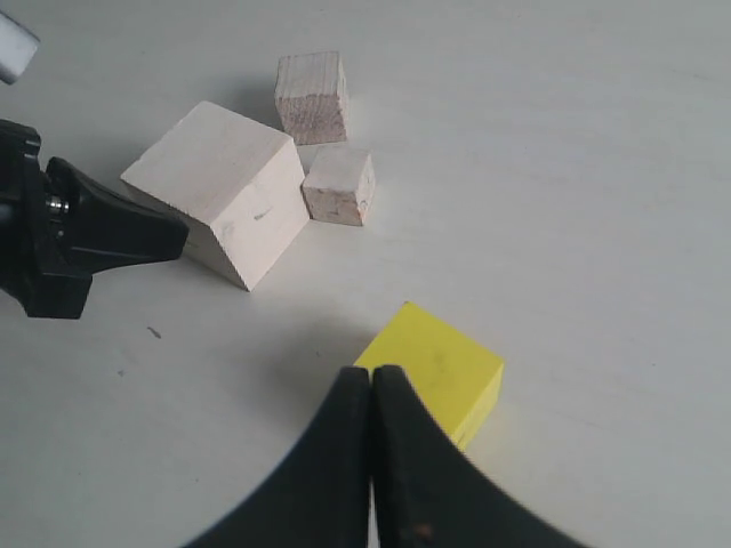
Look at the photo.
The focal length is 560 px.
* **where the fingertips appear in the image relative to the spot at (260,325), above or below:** below
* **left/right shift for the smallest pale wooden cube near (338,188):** left by 15mm
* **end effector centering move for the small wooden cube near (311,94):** left by 36mm, up by 37mm
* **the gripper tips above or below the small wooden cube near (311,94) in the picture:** below
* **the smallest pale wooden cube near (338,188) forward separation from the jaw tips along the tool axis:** 271mm
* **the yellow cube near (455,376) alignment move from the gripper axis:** right by 45mm, down by 79mm
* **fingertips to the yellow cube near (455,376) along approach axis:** 136mm
